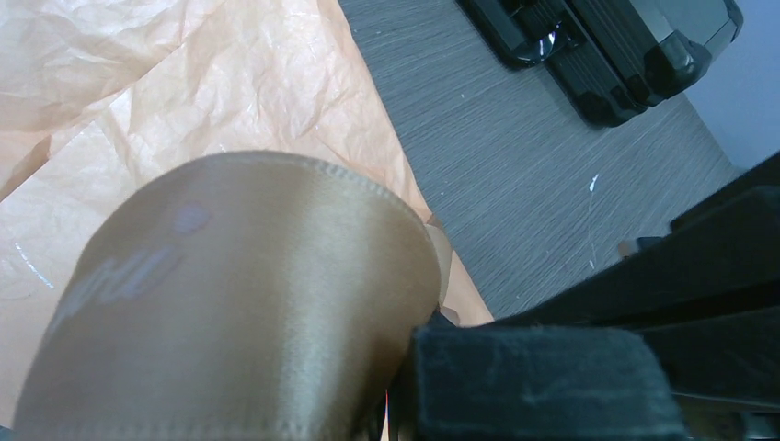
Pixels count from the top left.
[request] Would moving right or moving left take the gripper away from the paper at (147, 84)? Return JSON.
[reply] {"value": "right"}
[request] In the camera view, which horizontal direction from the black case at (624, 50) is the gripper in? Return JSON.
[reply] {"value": "left"}
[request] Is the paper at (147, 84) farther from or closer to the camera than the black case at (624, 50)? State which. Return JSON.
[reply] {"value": "closer"}
